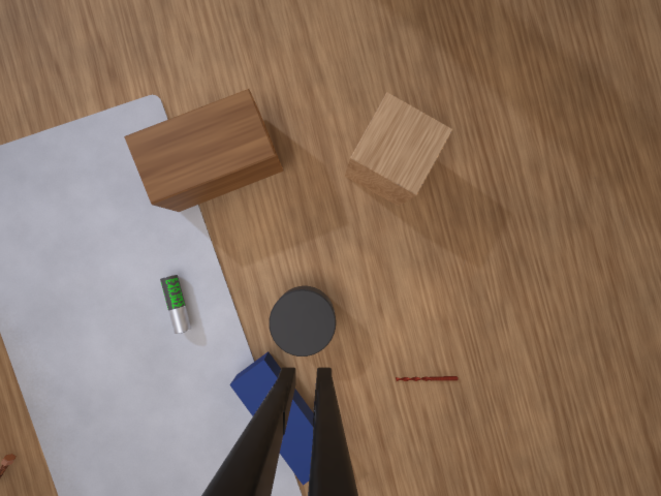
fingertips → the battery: 165 mm.
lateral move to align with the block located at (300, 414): Left: 13 mm.
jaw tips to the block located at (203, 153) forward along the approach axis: 81 mm.
